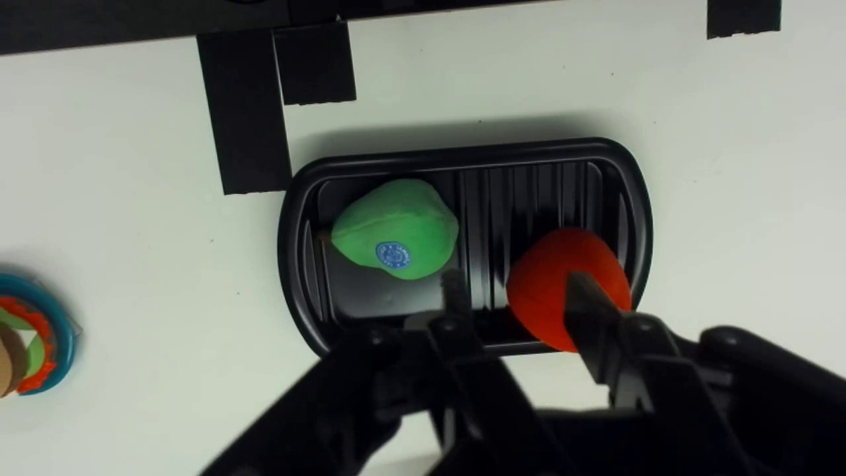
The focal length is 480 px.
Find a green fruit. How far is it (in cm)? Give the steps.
Position in the image: (403, 225)
Edges: (358, 265), (444, 201)
Span in the image = √((444 − 358)² + (265 − 201)²) = 107 px
Real span ≈ 6.9 cm
Distance = focal length × real span / span in the image = 480 × 6.9 / 107 = 31.0 cm
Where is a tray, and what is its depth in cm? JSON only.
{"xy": [463, 157], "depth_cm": 31.6}
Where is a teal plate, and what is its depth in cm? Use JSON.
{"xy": [65, 347], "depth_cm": 35.5}
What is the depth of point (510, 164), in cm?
31.8
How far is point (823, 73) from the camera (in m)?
0.337
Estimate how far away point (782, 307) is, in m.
0.382
